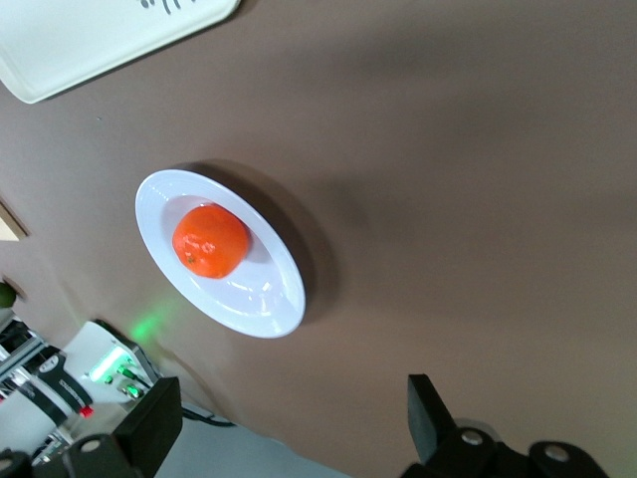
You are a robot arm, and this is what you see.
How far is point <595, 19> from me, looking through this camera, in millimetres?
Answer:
Roughly 184 millimetres from the viewpoint.
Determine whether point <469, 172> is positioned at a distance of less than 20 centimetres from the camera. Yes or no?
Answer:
no
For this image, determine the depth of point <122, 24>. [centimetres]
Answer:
Approximately 32.5 centimetres.
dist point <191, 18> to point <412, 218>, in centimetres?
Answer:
Close to 22.7 centimetres.
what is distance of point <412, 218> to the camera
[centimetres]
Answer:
Looks like 29.9 centimetres.
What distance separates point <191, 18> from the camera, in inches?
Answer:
11.4 inches from the camera.
